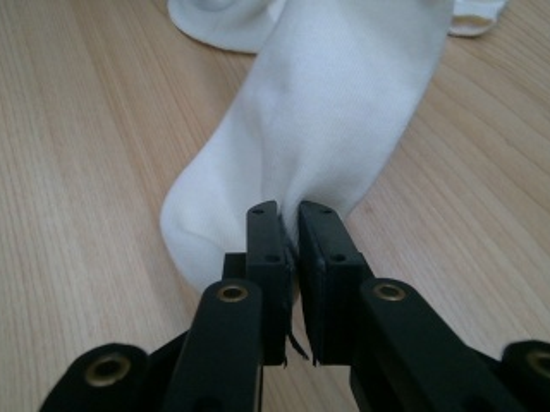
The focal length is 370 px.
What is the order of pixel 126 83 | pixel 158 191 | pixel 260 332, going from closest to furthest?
pixel 260 332, pixel 158 191, pixel 126 83

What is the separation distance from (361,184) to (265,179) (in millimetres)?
27

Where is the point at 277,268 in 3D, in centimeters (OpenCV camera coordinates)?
(0.0, 1.2, 7.4)

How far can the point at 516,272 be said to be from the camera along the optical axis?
0.140 meters

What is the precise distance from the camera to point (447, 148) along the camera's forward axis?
162 mm

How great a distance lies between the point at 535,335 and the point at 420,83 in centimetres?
9.7

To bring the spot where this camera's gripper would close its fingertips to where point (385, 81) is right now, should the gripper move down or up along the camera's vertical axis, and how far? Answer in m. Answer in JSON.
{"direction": "up", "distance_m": 0.038}

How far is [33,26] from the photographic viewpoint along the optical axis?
6.85 inches

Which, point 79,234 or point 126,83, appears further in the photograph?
point 126,83

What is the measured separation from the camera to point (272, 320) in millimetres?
75

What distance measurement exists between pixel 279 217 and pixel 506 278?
0.096 m

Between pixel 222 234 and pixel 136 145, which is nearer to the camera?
pixel 222 234

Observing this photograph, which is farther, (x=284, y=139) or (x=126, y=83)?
(x=126, y=83)

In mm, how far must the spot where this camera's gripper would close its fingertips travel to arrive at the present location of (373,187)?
54

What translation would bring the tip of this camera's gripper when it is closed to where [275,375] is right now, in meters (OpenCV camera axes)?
(-0.004, 0.047, 0.005)

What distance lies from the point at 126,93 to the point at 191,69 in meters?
0.031

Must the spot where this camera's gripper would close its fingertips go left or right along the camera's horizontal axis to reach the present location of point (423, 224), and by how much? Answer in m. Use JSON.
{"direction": "right", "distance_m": 0.053}

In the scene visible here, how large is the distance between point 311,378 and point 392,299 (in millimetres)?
65

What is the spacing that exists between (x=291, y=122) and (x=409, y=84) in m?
0.032

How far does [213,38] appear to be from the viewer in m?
0.177

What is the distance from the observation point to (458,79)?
181mm

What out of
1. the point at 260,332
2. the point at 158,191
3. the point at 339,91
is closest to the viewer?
the point at 260,332

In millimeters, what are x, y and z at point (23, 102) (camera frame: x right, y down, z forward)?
(-108, -45, 155)

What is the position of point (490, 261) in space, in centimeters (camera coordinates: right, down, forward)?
(8.0, 2.1, 14.1)

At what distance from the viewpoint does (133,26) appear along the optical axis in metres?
0.179

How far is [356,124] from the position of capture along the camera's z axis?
0.316 feet

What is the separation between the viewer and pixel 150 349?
11.8 cm
